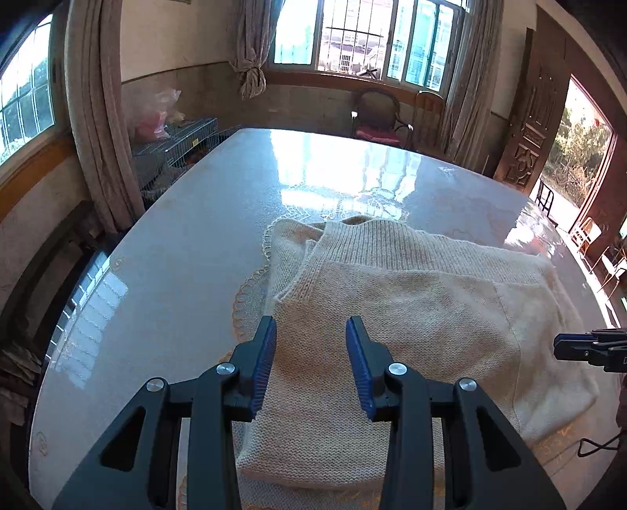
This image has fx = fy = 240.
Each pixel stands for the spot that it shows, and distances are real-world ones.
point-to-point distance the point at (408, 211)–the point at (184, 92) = 2.38 metres
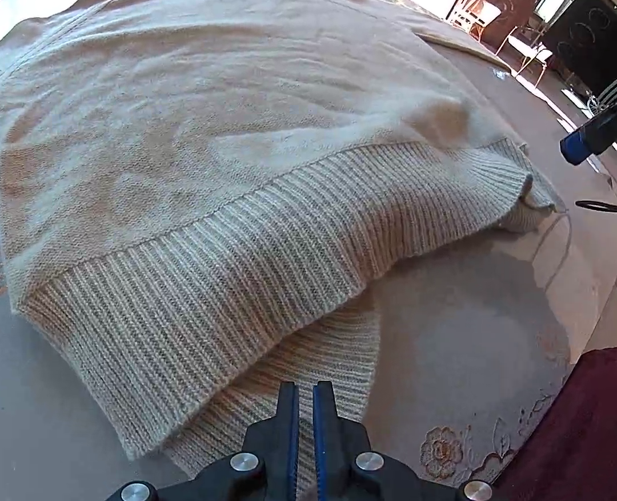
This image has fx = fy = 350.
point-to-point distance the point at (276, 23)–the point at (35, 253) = 0.29 metres
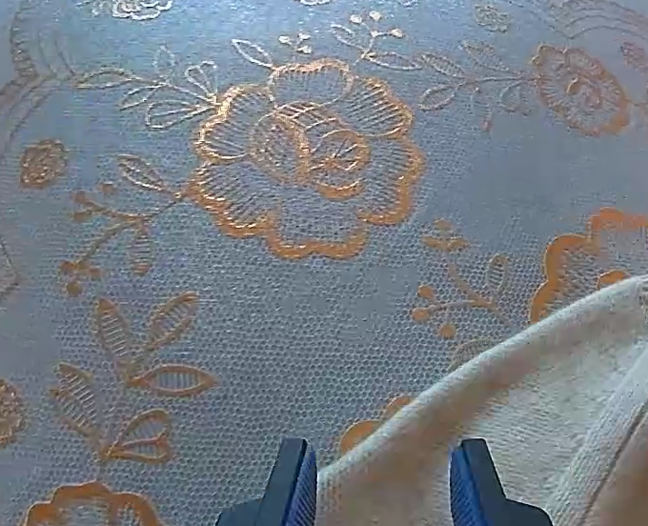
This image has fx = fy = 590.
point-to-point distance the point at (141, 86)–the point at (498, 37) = 0.19 metres
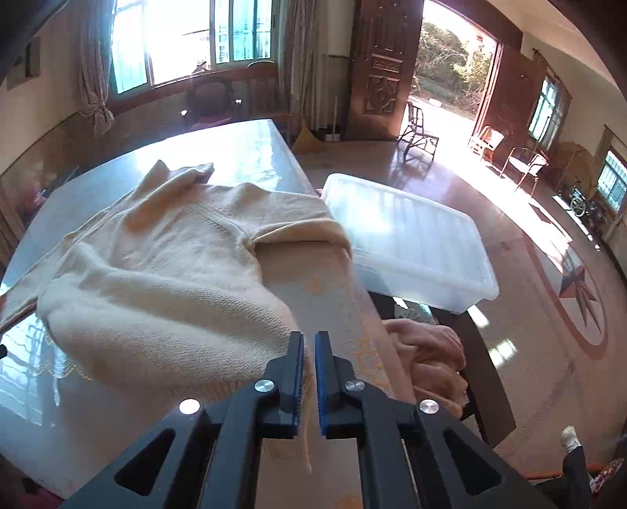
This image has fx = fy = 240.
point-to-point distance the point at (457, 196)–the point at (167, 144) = 2.47 metres
